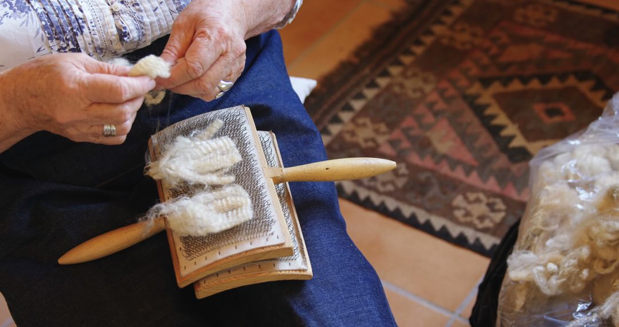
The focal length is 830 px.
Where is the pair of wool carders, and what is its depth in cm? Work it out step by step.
Location: (249, 151)
Edges: (58, 260), (390, 161)
Apparent size = sqrt((390 - 58)**2 + (260 - 161)**2) = 346 px
Physical size ~ 40.0 cm
Depth = focal length * physical size / apparent size = 830 * 40.0 / 346 = 96.0 cm
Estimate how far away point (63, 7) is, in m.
0.98
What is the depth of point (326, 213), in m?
1.00
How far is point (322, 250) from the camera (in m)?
0.96
